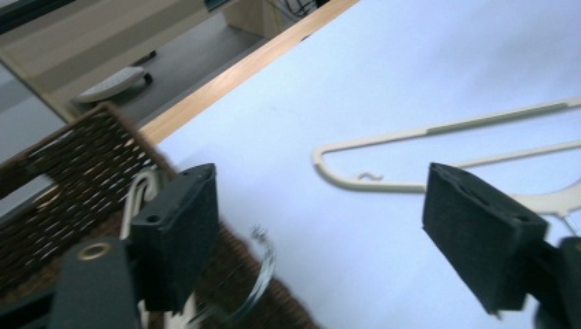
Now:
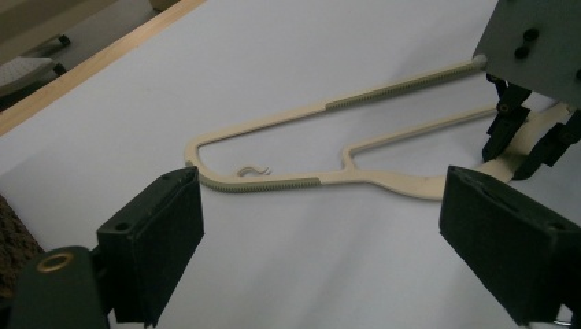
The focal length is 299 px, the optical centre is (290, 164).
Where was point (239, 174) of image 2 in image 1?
[358, 178]
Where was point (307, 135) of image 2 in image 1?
[412, 152]
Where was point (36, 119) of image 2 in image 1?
[188, 125]
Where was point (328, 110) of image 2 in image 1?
[428, 134]
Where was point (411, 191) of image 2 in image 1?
hidden
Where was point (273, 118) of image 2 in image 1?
[382, 137]
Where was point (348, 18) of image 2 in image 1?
[441, 55]
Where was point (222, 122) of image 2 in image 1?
[339, 137]
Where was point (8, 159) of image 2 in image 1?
[174, 153]
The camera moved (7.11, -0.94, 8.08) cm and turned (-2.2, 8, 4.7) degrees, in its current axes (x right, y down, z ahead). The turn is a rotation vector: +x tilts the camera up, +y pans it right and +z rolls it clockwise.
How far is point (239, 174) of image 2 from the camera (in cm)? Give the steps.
In image 1: (358, 178)
Lens distortion: small
Without the rotation = (358, 178) rotated by (2.2, -8, -4.7) degrees = (316, 163)
Parallax in x = 316 - 239 = 77 px
Pixels from centre = 316 - 290 = 26 px
Depth = (focal length * move right - pixels from centre * move ahead) / parallax = (299 * 7.11 - 26 * 8.08) / 77 = (2125.89 - 210.08) / 77 = 1915.81 / 77 = 24.9 cm
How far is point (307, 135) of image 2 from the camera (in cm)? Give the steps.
In image 1: (412, 152)
Lens distortion: small
Without the rotation = (412, 152) rotated by (2.2, -8, -4.7) degrees = (364, 133)
Parallax in x = 364 - 307 = 57 px
Pixels from centre = 364 - 290 = 74 px
Depth = (focal length * move right - pixels from centre * move ahead) / parallax = (299 * 7.11 - 74 * 8.08) / 57 = (2125.89 - 597.92) / 57 = 1527.97 / 57 = 26.8 cm
